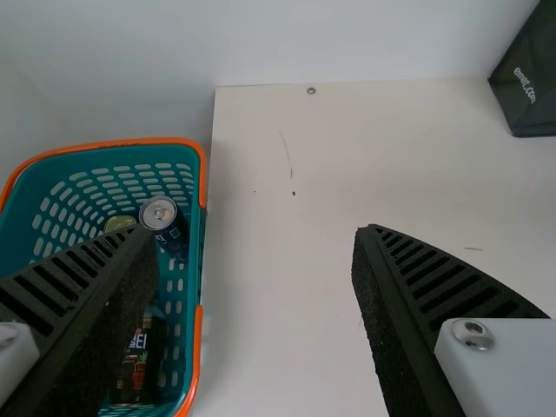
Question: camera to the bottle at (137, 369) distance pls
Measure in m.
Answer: The depth is 0.467m.

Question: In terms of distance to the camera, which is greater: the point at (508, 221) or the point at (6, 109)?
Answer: The point at (6, 109) lies farther out.

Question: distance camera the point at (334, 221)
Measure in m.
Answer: 0.481m.

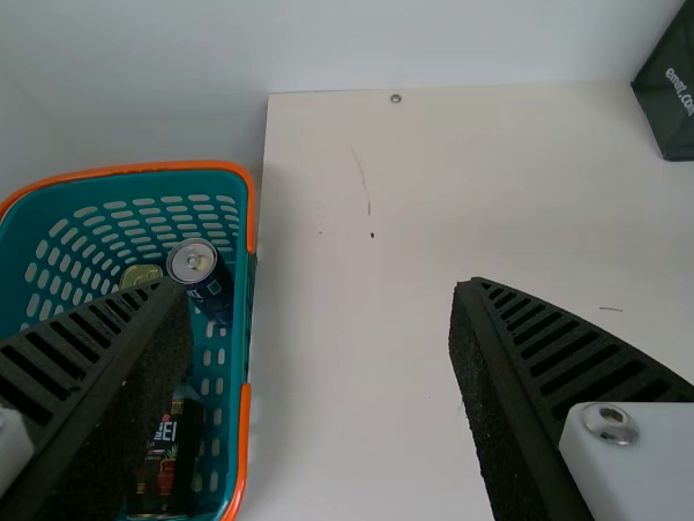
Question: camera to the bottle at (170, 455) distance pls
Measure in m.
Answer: The depth is 0.480m.

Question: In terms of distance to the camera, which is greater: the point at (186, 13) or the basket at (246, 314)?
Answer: The point at (186, 13) lies farther out.

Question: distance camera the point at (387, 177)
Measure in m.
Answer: 0.536m.

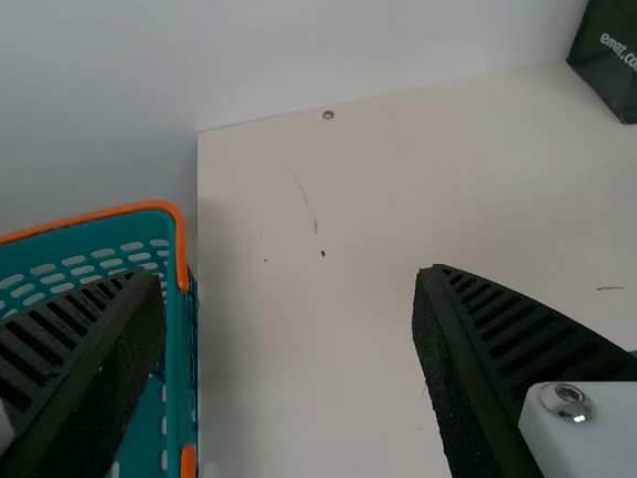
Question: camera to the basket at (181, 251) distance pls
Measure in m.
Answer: The depth is 0.376m.

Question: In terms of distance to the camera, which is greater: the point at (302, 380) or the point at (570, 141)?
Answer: The point at (570, 141) lies farther out.

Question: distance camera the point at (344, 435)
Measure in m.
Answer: 0.335m.

